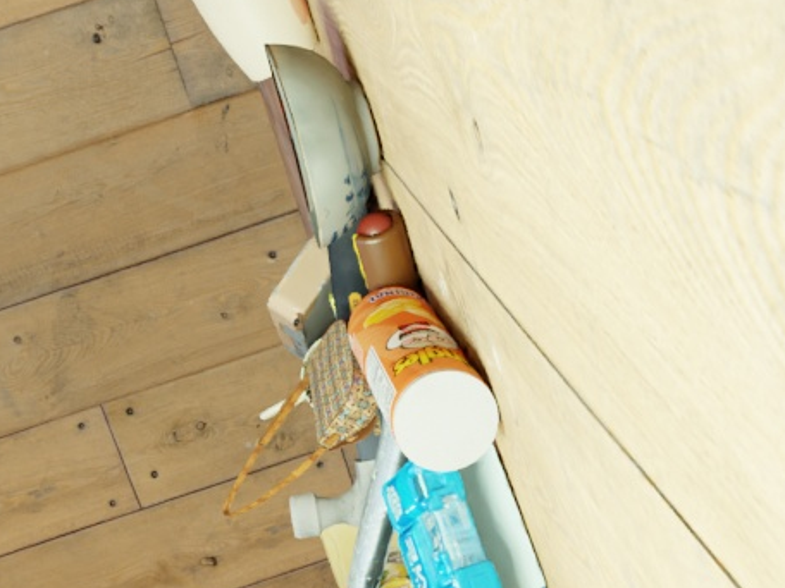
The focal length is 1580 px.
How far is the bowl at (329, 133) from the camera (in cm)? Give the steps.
Opposite edges: (273, 44), (329, 245)
Actual size ≈ 14.5 cm
Size in the image = sqrt((329 - 273)^2 + (245 - 44)^2) = 209 px
Depth = focal length * actual size / size in the image = 1580 * 14.5 / 209 = 109.6 cm
